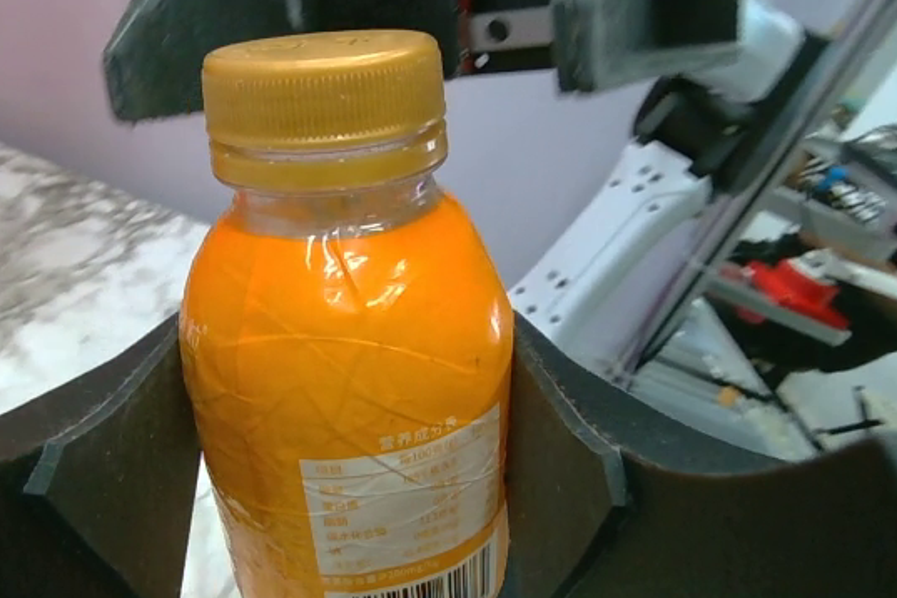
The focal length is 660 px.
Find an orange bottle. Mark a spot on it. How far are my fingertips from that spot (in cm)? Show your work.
Where the fingertips would meet: at (353, 323), depth: about 14.9 cm
Orange bottle: at (346, 314), depth: about 9.9 cm
Ahead = object depth - fingertip depth = 9.9 - 14.9 = -5.0 cm
Right of the fingertips: about 0.1 cm
Down from the fingertips: about -0.8 cm
Total distance = sqrt(ahead^2 + right^2 + down^2) = sqrt((-5.0)^2 + 0.1^2 + (-0.8)^2) = 5.1 cm
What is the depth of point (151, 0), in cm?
12.0
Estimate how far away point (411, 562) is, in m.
0.114
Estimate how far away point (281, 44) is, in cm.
11.0
